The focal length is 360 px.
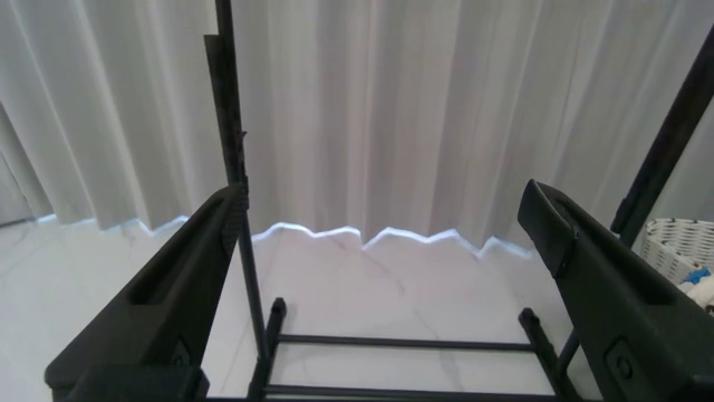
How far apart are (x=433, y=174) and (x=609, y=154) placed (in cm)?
56.3

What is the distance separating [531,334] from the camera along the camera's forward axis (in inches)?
39.21

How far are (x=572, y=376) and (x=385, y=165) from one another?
2.588ft

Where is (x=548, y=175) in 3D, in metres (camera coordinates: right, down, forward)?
(0.632, -0.089, 1.178)

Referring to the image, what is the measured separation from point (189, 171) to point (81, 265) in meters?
0.455

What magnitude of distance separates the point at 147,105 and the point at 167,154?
177 millimetres

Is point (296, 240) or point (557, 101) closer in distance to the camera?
point (557, 101)

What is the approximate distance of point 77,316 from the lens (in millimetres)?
1011

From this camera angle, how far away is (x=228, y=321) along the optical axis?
102.2cm

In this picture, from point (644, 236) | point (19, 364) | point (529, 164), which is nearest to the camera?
point (644, 236)

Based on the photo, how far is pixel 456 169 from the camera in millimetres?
1235

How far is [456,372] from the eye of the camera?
0.907 metres

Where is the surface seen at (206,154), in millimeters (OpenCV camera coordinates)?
(-515, -168, 1245)

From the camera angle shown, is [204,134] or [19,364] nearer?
[19,364]

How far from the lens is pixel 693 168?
1.151m

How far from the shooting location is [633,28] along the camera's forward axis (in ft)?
3.227

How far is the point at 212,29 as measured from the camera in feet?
3.374

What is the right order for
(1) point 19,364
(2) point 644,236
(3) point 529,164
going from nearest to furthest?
(2) point 644,236 < (1) point 19,364 < (3) point 529,164

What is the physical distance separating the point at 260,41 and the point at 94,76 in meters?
0.533

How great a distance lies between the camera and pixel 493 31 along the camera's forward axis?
1015 millimetres

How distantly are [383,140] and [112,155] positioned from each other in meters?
0.930

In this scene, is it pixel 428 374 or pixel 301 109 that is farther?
pixel 301 109

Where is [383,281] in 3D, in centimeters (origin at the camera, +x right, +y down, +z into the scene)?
(9.1, 25.8, 118.0)
